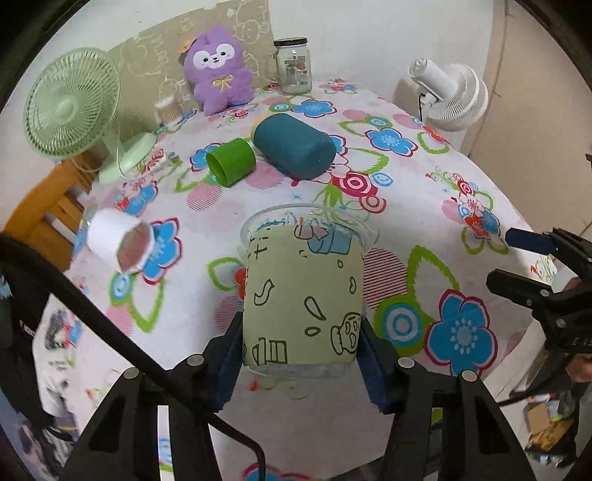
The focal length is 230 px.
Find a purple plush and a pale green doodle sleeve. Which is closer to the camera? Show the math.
Purple plush: at (219, 70), depth ≈ 33.5 cm
Pale green doodle sleeve: at (302, 296), depth ≈ 9.4 cm
Depths: 9.4 < 33.5
Closer to the camera: pale green doodle sleeve
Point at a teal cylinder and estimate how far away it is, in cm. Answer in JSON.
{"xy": [292, 146], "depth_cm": 23.2}
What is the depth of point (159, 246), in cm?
24.3
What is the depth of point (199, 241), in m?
0.238
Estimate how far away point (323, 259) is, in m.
0.099
